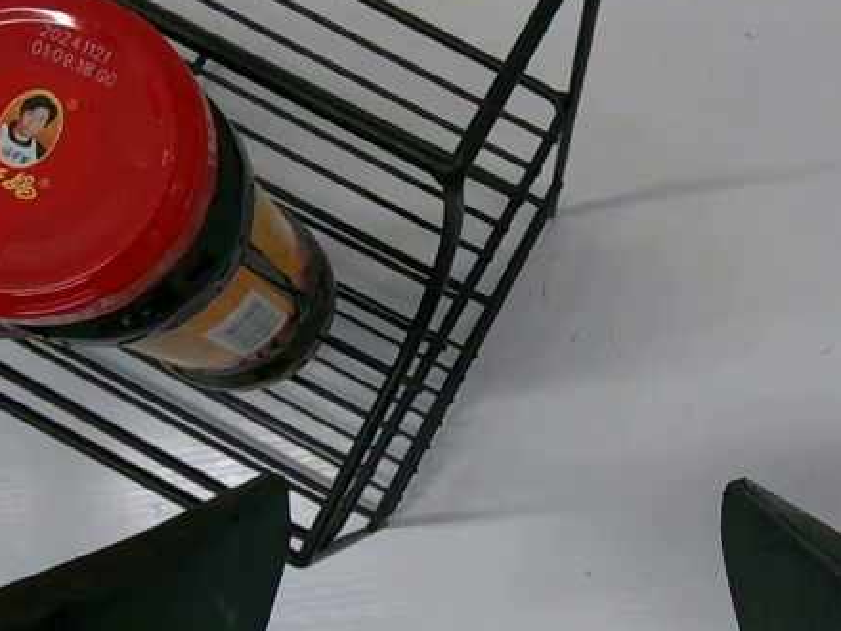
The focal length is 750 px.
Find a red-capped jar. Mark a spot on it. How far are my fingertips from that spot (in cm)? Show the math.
Where the fingertips would meet: at (501, 494), depth: about 14.9 cm
Red-capped jar: at (86, 207), depth: about 13.9 cm
Forward = object depth - fingertip depth = 13.9 - 14.9 = -1.0 cm
Right of the fingertips: about -7.7 cm
Down from the fingertips: about -5.5 cm
Straight-line distance = sqrt(forward^2 + right^2 + down^2) = sqrt((-1.0)^2 + (-7.7)^2 + (-5.5)^2) = 9.5 cm
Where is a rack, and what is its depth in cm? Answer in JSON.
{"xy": [419, 146], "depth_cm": 17.4}
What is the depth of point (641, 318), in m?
0.42
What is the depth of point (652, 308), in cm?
42.2
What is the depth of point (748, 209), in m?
0.43
